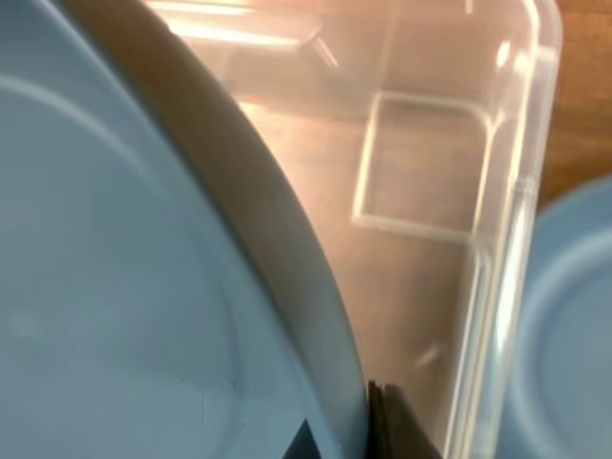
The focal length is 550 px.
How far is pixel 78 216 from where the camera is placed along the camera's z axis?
0.396 ft

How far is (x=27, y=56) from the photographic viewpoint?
0.110 meters

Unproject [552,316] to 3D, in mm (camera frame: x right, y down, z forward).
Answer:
(133, 47, 282)

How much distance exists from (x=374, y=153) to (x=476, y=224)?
7.1 centimetres

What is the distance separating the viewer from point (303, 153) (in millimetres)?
325

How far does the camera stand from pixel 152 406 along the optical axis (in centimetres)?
13.0

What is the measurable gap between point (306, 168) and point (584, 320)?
0.176m

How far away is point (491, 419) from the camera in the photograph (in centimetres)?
18.5

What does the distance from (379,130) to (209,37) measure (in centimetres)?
10.6

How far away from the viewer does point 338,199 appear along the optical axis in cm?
31.7

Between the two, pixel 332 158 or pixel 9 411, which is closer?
pixel 9 411

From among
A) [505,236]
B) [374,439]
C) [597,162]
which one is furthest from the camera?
[597,162]

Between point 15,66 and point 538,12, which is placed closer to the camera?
point 15,66

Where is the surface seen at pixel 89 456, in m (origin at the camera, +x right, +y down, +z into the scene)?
(-0.051, 0.055, 0.141)

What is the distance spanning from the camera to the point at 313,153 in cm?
32.3

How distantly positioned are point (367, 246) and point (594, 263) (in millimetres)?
124

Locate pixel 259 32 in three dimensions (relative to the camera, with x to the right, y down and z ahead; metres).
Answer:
(-0.020, -0.089, 0.248)

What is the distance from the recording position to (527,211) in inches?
6.51

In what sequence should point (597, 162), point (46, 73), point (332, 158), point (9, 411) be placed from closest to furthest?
point (46, 73)
point (9, 411)
point (597, 162)
point (332, 158)

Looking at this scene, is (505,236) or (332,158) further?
(332,158)

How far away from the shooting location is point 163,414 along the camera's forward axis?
0.129 m
